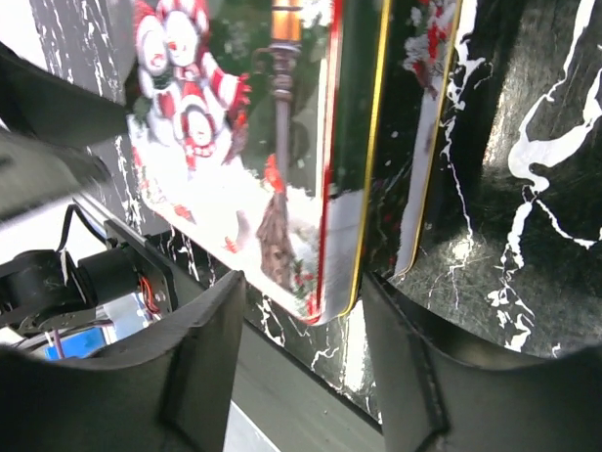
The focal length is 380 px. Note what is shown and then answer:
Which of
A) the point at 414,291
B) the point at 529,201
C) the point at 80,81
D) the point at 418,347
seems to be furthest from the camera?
the point at 80,81

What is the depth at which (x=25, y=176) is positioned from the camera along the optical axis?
0.163 metres

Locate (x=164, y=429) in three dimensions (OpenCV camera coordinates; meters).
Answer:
(-0.023, 0.034, 0.063)

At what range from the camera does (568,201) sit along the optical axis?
12.7 cm

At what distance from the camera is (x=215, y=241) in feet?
0.615

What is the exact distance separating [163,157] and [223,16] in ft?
0.299

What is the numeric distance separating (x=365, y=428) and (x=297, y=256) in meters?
0.165

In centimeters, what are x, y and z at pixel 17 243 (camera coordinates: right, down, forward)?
(-49.8, 3.0, 67.1)

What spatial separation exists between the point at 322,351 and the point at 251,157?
0.165 m

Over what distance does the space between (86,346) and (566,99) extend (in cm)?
99.6

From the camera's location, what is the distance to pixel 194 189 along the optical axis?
187 millimetres

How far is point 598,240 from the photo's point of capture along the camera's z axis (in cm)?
12.3

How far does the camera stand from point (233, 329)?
118 mm

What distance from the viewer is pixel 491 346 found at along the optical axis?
0.075 m

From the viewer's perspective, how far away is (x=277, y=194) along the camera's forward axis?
0.462ft

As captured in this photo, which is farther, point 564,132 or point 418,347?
point 564,132

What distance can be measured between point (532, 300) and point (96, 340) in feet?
3.136

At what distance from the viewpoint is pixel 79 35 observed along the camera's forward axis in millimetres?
429

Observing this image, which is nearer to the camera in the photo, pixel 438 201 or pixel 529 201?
pixel 529 201

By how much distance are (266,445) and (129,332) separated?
0.408m

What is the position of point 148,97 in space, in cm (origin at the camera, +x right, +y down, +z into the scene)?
(-7.8, -6.6, 19.7)

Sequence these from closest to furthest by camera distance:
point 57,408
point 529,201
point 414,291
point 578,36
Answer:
point 57,408, point 578,36, point 529,201, point 414,291
